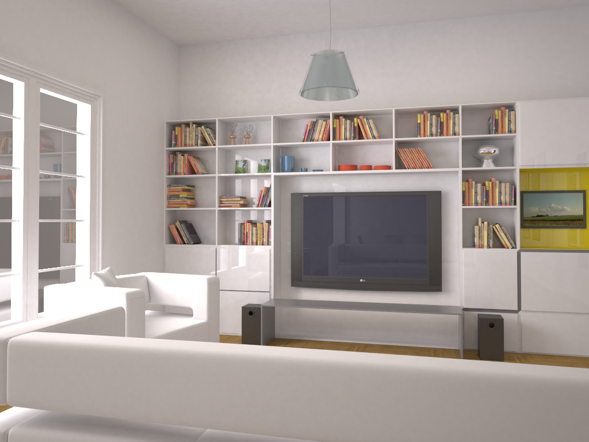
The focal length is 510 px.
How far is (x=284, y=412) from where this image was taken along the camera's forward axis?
165 cm

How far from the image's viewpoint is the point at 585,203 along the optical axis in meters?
5.12

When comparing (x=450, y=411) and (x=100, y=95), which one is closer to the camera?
(x=450, y=411)

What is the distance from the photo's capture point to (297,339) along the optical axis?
18.3ft

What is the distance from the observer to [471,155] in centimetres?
542

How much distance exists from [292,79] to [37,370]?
4.76 m

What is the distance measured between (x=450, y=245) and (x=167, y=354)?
168 inches

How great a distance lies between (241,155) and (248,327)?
80.0 inches

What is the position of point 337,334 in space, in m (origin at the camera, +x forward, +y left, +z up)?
(5.75, -0.48, -1.40)

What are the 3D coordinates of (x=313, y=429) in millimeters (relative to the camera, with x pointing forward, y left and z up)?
(1625, -61, -699)

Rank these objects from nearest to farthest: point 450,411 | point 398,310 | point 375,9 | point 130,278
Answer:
point 450,411 → point 130,278 → point 398,310 → point 375,9

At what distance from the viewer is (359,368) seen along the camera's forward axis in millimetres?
1594

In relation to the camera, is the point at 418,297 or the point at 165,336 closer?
the point at 165,336

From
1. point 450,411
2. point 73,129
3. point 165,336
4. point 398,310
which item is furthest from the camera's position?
point 398,310

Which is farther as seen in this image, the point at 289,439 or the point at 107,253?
the point at 107,253

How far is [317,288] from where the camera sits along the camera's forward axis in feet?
19.1

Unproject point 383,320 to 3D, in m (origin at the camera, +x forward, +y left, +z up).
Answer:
(5.63, -0.98, -1.21)

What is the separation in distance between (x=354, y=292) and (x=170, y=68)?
345 cm

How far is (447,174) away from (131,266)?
350 cm

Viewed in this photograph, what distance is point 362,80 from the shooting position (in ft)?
19.1

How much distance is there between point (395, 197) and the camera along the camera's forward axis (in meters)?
5.54

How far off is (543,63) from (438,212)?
1.90 m

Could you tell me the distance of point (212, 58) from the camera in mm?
6314
